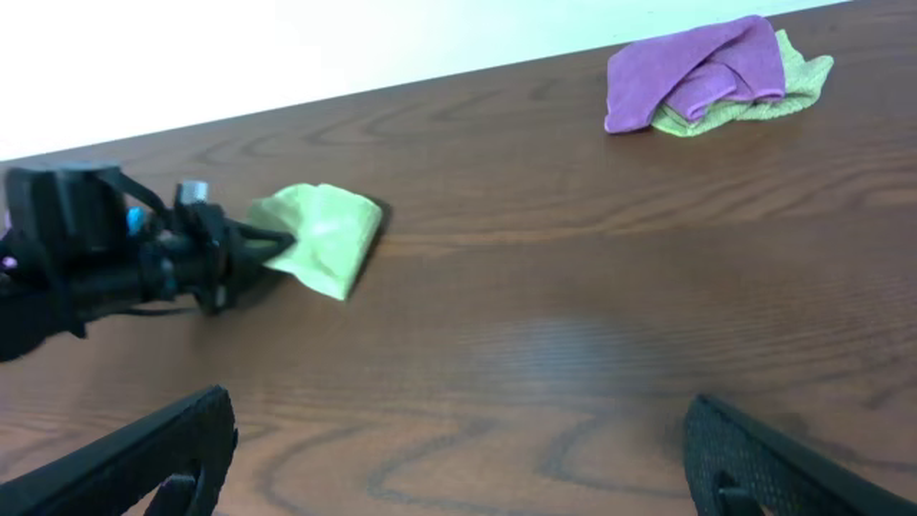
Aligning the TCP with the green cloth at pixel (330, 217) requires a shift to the left.
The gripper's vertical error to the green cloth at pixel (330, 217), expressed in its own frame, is 10.0 centimetres down.
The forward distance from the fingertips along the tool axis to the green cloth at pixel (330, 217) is 40.5 centimetres.
